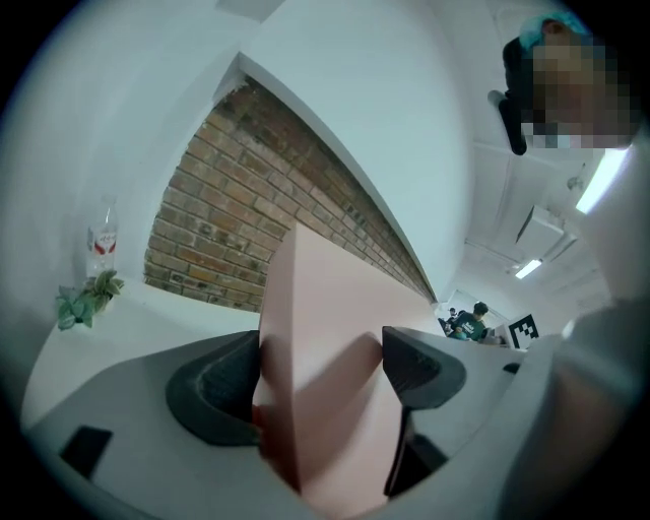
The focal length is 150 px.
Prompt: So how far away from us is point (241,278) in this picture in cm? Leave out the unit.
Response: 64

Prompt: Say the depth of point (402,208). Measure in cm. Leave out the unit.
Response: 83

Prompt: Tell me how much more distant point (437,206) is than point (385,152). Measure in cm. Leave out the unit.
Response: 54

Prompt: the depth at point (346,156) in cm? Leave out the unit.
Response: 54

